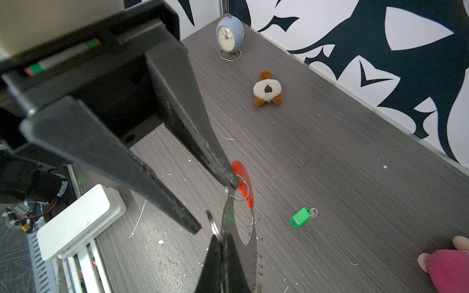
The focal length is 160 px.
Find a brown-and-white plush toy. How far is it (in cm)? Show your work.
Pixel: (267, 88)
Edge pixels: (253, 89), (281, 86)
Size in pixels = sqrt((281 - 253)^2 + (89 - 86)^2) = 28 px
Actual size: about 7.6 cm
Distance from the camera = focal length * actual size / size in pixels = 160 * 7.6 / 28 = 43.4 cm
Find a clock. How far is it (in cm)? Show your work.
Pixel: (230, 28)
Edge pixels: (216, 38), (244, 38)
Size in pixels = 244 - 216 = 28 px
Actual size: about 9.1 cm
Distance from the camera = focal length * actual size / size in pixels = 160 * 9.1 / 28 = 52.0 cm
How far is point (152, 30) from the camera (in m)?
0.088
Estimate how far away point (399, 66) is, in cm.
37.0
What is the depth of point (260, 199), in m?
0.366
